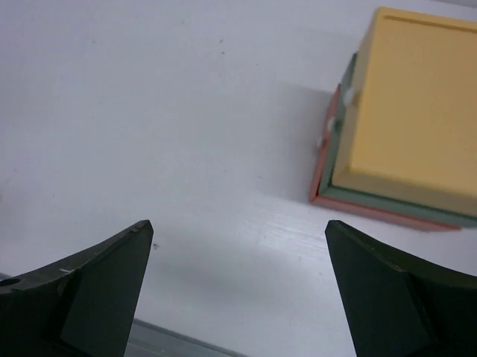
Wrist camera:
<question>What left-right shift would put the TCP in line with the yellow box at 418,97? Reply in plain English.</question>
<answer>Estimate: 17.4 centimetres to the right.</answer>
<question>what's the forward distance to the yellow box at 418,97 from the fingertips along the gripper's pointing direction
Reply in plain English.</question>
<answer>Around 16.3 centimetres forward.</answer>
